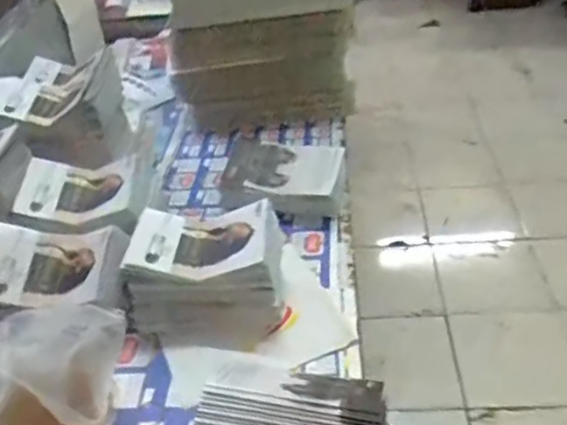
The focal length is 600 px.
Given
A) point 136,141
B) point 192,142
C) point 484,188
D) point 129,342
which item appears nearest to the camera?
point 129,342

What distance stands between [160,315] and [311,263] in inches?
8.95

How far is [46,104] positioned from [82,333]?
0.505m

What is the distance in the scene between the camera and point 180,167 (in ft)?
3.659

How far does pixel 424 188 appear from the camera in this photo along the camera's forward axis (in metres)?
2.150

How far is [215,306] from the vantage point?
735 millimetres

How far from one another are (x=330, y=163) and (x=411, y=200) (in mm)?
1361

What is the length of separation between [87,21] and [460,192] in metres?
1.378

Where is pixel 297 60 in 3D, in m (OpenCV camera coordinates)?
(0.027, -0.281, 1.116)

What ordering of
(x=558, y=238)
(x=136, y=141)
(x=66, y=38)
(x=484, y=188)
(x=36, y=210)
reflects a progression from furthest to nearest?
1. (x=484, y=188)
2. (x=558, y=238)
3. (x=66, y=38)
4. (x=136, y=141)
5. (x=36, y=210)

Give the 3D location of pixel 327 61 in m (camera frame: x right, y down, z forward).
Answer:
(0.077, -0.265, 1.058)

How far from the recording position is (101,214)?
2.789 feet

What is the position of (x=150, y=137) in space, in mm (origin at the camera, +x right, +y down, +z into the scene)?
(-250, -140, 1133)

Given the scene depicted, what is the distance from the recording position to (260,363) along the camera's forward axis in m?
0.701

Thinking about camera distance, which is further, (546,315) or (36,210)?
(546,315)

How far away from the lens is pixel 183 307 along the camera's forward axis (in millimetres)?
740

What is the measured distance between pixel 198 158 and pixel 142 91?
343 mm

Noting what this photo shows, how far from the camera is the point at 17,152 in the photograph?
2.942 feet

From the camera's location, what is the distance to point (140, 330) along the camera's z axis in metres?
0.756

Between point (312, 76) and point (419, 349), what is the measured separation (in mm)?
855

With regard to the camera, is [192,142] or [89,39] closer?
[192,142]

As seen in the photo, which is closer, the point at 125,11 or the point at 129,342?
the point at 129,342

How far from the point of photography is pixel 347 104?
1.195m
